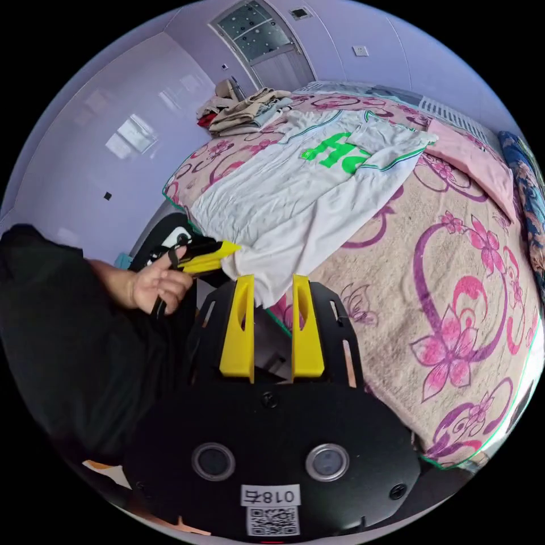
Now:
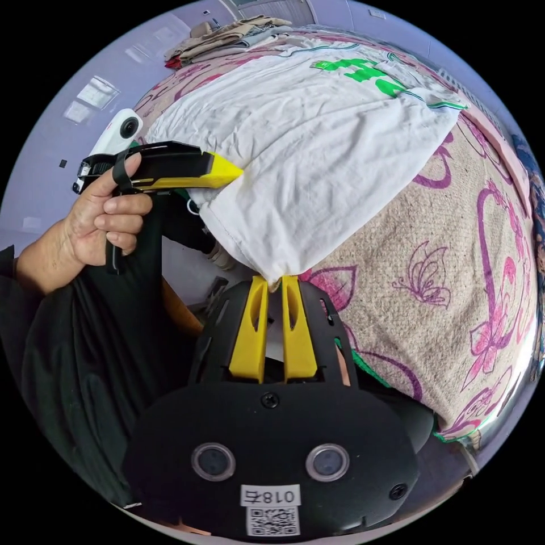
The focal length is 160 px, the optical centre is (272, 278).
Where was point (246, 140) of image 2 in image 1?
[253, 230]
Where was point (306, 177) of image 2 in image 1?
[281, 255]
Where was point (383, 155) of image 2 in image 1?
[326, 234]
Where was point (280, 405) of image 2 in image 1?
on the gripper
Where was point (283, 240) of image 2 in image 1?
[268, 289]
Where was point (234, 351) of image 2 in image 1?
moved
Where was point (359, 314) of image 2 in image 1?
hidden
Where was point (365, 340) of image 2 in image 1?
hidden
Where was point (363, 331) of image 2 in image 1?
hidden
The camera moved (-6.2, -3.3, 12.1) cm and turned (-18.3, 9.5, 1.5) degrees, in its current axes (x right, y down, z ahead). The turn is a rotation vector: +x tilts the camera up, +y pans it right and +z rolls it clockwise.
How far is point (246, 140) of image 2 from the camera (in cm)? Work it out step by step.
Same point in image 1: (253, 230)
Lens distortion: too large to triangulate
Estimated depth: about 14.2 cm
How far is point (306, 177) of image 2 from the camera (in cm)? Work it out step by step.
Same point in image 1: (281, 255)
Lens distortion: too large to triangulate
Estimated depth: about 12.8 cm
